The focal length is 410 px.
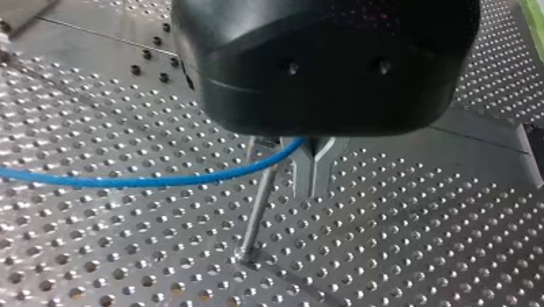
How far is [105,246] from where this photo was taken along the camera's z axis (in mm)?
298

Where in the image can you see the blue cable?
[123, 181]

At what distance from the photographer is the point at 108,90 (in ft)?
1.344

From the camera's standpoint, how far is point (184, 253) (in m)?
0.305

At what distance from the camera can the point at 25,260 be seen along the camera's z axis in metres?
0.280

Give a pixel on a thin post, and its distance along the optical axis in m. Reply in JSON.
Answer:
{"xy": [257, 213], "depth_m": 0.274}

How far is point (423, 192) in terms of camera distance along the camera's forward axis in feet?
1.301

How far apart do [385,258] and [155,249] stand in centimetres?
18.1

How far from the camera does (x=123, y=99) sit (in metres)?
0.407

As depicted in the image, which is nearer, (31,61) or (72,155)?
(72,155)

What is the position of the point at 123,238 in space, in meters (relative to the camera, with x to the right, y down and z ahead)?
(-0.109, 0.062, 0.304)

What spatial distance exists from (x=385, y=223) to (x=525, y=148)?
23.9cm

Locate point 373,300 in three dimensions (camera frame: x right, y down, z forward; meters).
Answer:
(0.076, 0.111, 0.306)

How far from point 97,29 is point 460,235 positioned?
17.17 inches

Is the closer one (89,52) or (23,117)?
(23,117)

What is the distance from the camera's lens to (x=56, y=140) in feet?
1.182

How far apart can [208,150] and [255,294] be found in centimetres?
14.4

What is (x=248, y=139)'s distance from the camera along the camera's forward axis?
40.2 cm

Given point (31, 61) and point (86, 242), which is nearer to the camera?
point (86, 242)
